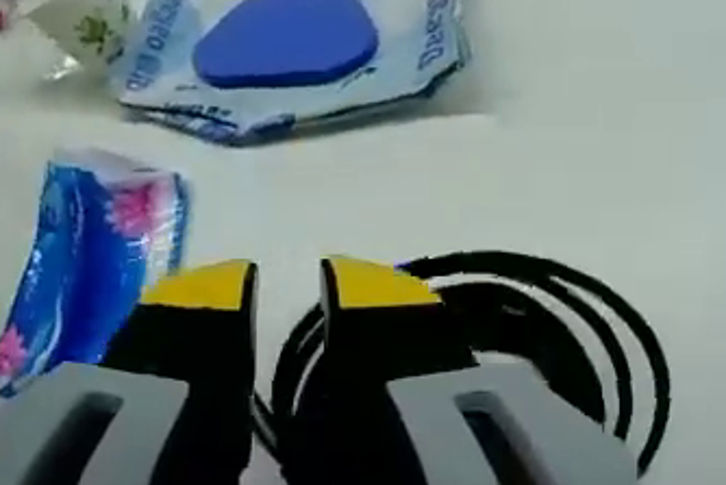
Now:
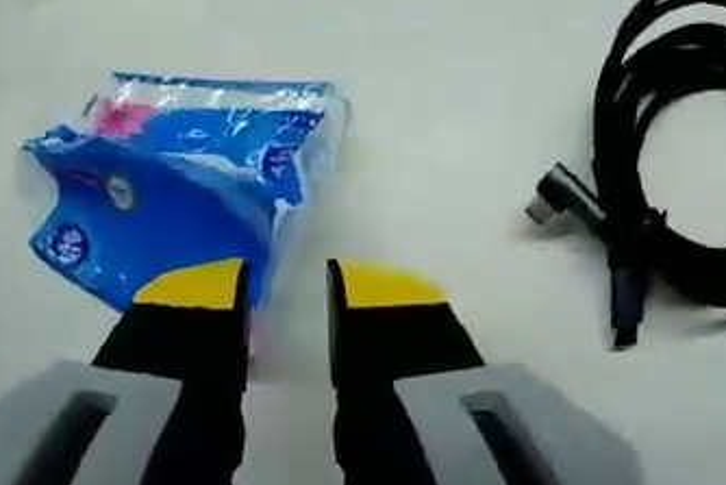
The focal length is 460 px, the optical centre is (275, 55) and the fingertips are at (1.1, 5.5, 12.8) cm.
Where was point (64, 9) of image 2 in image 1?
[4, 127]
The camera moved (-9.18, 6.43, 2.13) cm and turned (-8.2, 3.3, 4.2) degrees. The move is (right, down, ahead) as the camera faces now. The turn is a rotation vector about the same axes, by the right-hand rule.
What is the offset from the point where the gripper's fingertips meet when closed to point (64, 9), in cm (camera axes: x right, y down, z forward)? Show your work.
Same point in image 1: (4, 127)
Lens distortion: too large to triangulate
Depth by eye ≈ 31.5 cm
Right of the camera ≈ -15.7 cm
Down from the camera ≈ -3.4 cm
Offset = (right, down, depth) - fingertips = (-15.7, -3.4, 31.5) - (1.1, 5.5, 12.8) = (-16.8, -8.9, 18.7) cm
Is that point where the fingertips would close? no
